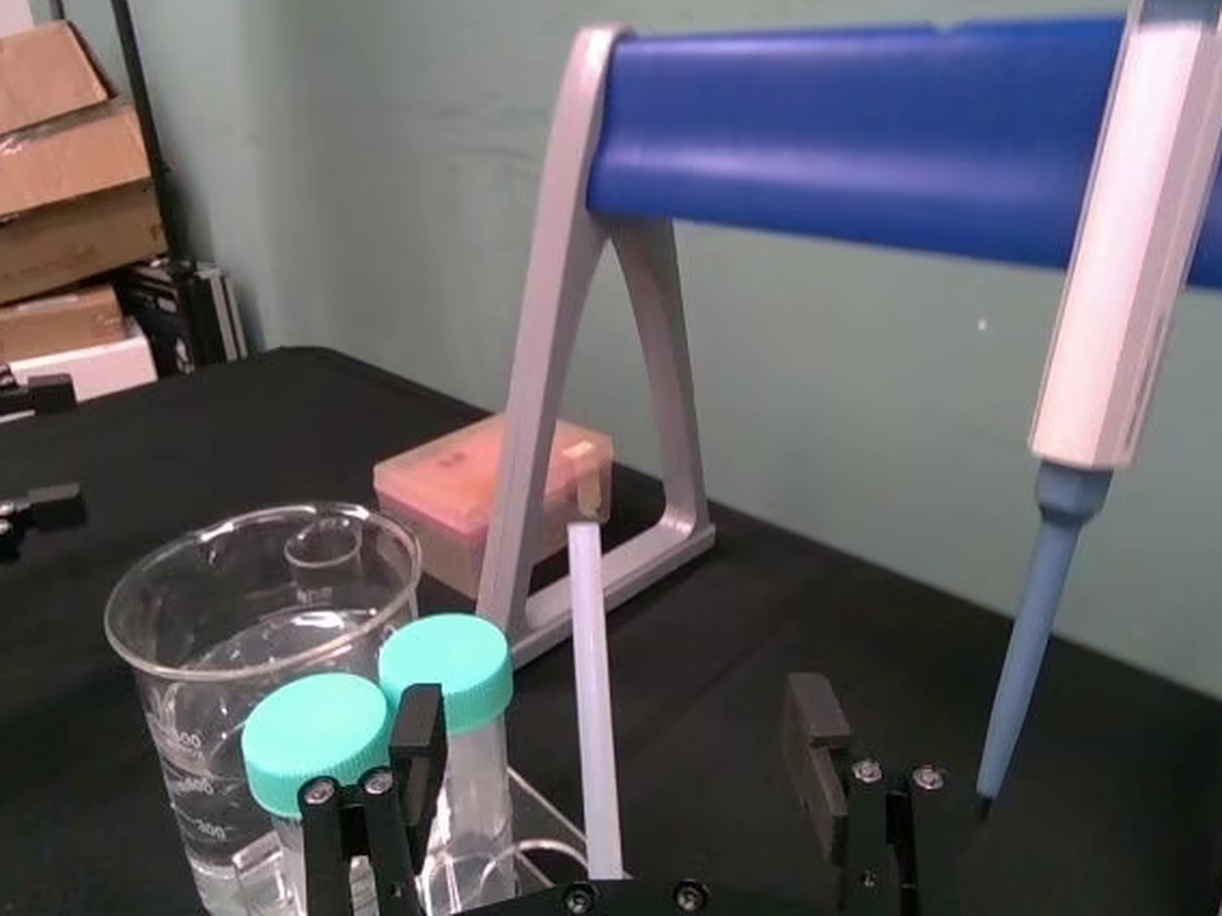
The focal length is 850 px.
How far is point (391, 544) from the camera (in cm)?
29.0
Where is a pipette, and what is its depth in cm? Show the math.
Pixel: (1171, 102)
Opposite edges: (1057, 327), (1161, 352)
Size in pixels = √((1161 - 1057)² + (352 - 327)²) = 107 px
Real size ≈ 2.4 cm
Depth = focal length × real size / size in pixels = 850 × 2.4 / 107 = 19.1 cm
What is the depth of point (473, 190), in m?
1.057
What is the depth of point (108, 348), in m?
1.634
